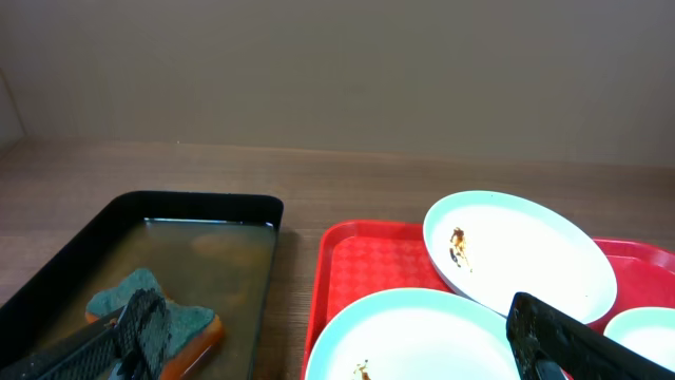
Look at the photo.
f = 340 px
Measured point to point, the surface at <638, 113> and the surface at <532, 79> are 0.20 metres apart.
Between the surface at <42, 143> and the surface at <412, 288>, the object deeper in the scene is the surface at <42, 143>.
The distance from the camera to the surface at <447, 134> is 0.59 metres.
